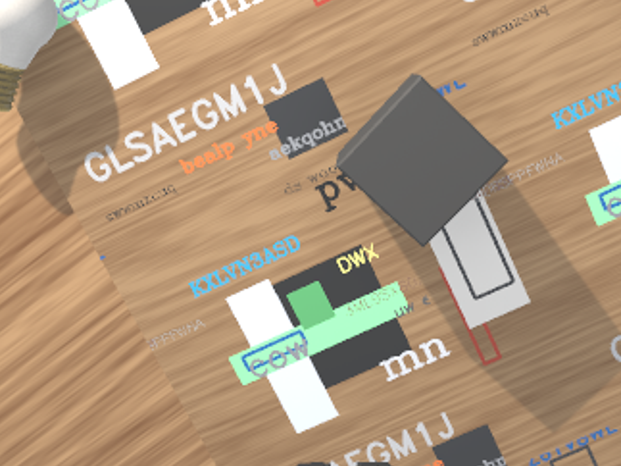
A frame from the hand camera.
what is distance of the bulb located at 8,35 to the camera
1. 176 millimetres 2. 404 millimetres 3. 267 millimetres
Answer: 3.
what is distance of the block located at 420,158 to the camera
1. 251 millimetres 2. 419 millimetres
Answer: 1.
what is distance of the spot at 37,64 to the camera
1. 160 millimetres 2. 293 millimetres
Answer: 2.
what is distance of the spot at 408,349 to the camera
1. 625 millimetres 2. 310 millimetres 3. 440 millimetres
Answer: 2.
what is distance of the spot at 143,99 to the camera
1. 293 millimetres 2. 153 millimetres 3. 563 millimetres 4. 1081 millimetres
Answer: 1.
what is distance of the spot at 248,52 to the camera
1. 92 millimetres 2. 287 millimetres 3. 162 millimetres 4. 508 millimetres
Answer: 2.
